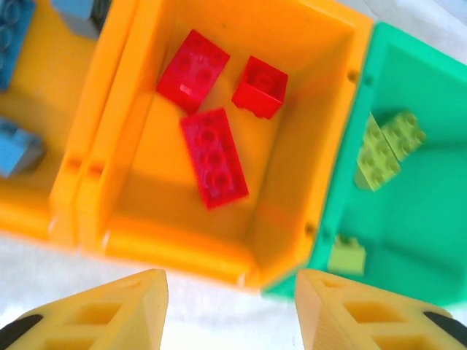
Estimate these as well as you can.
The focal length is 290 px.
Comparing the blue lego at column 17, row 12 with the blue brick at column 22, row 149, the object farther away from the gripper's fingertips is the blue lego.
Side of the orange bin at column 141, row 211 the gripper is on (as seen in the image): right
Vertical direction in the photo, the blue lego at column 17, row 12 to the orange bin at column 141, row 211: down.
